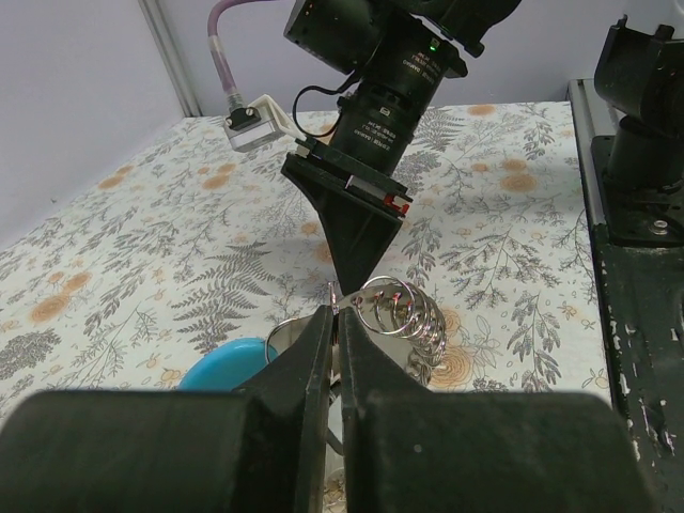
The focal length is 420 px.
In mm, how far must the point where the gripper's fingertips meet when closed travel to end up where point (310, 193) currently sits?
179

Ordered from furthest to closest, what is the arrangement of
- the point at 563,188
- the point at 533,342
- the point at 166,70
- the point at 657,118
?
1. the point at 166,70
2. the point at 563,188
3. the point at 657,118
4. the point at 533,342

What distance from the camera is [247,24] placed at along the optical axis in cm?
74.5

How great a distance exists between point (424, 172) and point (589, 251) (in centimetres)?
21.7

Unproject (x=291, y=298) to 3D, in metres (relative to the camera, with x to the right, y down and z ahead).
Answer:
(-0.049, 0.034, 0.386)

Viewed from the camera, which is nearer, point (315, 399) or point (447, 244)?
point (315, 399)

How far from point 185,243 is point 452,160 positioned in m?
0.343

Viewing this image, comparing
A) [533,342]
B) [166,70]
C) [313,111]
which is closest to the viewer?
[533,342]

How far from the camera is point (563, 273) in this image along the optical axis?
0.352 m

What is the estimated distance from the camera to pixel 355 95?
0.306 m

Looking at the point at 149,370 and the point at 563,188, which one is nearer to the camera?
the point at 149,370

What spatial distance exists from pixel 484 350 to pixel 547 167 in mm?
278

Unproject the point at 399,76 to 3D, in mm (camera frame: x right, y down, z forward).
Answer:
(38, -129, 288)

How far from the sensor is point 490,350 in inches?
12.10

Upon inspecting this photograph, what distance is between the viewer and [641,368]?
0.901 ft

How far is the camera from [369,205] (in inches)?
11.87

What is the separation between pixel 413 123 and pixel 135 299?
323 mm

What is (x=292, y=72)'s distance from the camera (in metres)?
0.773

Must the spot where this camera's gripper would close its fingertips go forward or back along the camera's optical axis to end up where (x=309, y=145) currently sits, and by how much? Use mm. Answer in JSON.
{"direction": "forward", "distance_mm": 143}

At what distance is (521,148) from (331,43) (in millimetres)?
336

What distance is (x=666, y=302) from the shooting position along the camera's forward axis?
30.8 cm

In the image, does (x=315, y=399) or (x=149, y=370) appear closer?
(x=315, y=399)

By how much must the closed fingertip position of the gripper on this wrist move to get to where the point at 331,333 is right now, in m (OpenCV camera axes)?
(0.000, 0.002, -0.031)

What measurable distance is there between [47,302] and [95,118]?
39.3cm

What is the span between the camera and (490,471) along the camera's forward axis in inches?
1.19

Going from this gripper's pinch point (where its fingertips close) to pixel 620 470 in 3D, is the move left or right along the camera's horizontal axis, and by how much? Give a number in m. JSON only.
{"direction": "right", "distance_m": 0.024}

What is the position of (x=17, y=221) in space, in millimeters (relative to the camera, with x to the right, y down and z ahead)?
(-474, -58, 595)
